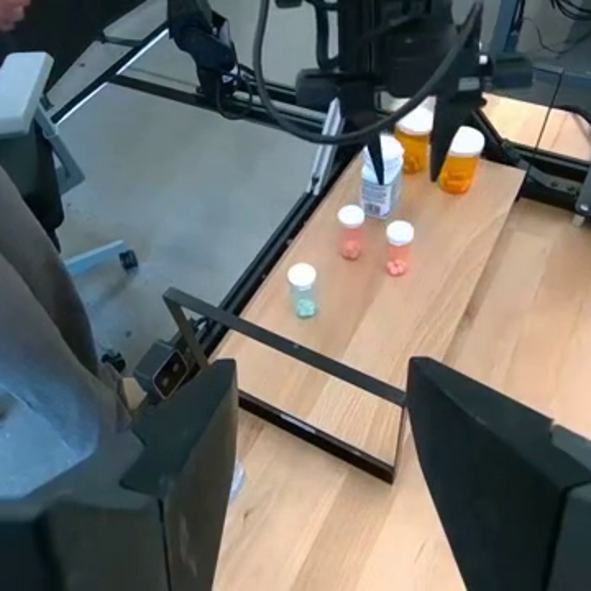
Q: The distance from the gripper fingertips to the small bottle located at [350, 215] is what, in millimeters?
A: 449 millimeters
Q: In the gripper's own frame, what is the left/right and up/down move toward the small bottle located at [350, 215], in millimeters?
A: 58 millimeters right, then 63 millimeters down
